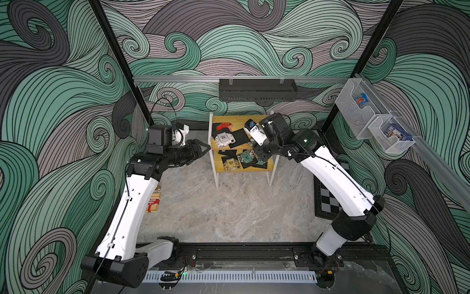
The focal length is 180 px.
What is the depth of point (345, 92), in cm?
92.7
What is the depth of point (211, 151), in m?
0.716
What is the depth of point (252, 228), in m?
0.830
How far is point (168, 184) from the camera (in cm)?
97.4
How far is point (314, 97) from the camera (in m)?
1.092
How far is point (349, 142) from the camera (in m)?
1.020
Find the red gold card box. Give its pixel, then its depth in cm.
(153, 201), 89.1 cm
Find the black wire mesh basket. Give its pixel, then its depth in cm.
(233, 90), 97.1 cm
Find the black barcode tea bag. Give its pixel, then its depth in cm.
(229, 155), 90.1 cm
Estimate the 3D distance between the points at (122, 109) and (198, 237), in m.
0.739
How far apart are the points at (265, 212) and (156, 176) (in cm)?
60.6
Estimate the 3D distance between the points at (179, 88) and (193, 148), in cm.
59.7
